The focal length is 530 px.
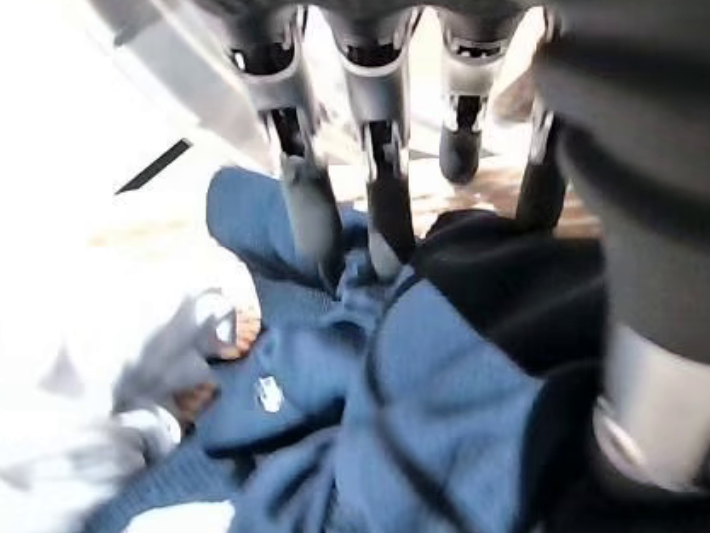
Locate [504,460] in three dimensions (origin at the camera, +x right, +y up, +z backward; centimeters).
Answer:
(2.3, -2.9, -7.6)

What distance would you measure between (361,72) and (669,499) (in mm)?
102

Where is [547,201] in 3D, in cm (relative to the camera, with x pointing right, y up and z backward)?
(5.1, 1.7, -14.0)

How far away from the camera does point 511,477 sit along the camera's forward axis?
0.075 m

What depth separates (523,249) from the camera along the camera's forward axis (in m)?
0.123

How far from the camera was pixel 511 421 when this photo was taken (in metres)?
0.078

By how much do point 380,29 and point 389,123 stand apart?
0.023m

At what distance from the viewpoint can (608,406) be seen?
77 mm

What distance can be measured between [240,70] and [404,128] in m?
0.039

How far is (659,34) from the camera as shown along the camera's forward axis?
4.8cm

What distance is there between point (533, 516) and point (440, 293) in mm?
47

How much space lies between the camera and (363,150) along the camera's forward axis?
0.446 ft

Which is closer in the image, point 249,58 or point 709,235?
point 709,235

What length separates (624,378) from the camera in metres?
0.071

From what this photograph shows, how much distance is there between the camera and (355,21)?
0.351 feet

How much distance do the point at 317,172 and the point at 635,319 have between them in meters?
0.091

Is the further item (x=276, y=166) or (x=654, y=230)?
(x=276, y=166)

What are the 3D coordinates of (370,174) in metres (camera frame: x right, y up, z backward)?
(0.004, 0.023, -0.138)

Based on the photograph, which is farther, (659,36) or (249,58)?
(249,58)

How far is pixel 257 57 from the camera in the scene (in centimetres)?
11.4
